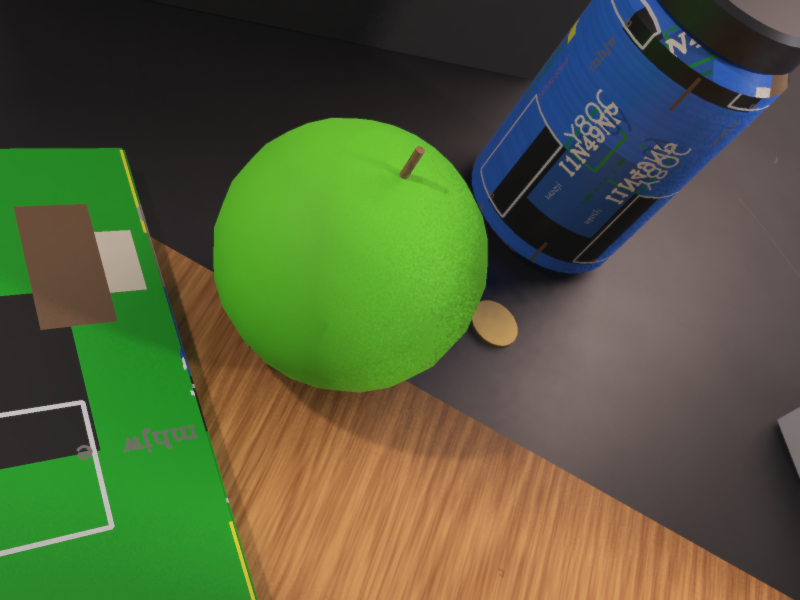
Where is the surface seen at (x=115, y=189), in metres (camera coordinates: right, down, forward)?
(-0.087, -0.034, 0.259)

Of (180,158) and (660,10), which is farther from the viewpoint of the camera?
(180,158)

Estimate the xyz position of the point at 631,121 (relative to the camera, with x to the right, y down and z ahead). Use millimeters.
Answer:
(74, -57, 273)

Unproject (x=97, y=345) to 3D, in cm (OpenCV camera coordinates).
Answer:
(-8.2, 1.2, 22.9)

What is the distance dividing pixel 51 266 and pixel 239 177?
0.191ft

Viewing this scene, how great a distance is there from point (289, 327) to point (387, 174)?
0.047 meters

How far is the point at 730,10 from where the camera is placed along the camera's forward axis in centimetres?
24.2

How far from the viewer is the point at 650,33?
0.256m

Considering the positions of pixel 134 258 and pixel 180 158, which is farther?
pixel 180 158

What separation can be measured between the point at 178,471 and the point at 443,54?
0.235 m

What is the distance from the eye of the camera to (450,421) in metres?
0.277

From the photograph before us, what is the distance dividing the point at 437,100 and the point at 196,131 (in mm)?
114

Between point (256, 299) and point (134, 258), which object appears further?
point (134, 258)

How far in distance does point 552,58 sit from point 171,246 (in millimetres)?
147

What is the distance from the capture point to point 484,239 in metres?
0.239

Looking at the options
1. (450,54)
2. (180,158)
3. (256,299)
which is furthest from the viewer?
(450,54)

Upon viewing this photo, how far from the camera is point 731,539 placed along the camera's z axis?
302 millimetres

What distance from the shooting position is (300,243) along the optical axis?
210 millimetres

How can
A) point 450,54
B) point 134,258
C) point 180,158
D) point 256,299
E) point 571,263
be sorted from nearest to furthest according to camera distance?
point 256,299, point 134,258, point 180,158, point 571,263, point 450,54

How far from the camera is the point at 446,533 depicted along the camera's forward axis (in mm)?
254

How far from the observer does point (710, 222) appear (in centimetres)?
40.5

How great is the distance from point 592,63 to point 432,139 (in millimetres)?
91

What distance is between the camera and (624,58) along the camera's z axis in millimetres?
265
